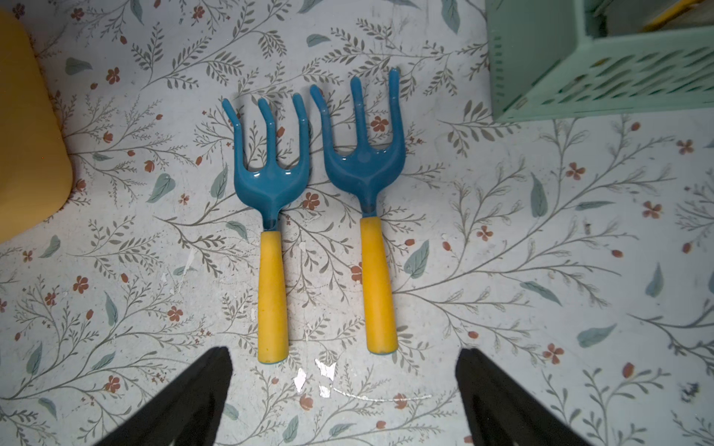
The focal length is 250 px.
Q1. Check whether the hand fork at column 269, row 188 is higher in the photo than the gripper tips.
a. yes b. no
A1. a

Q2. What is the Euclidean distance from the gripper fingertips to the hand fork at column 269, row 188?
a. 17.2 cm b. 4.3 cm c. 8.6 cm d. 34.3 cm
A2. a

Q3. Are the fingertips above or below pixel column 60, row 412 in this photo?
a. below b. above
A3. b

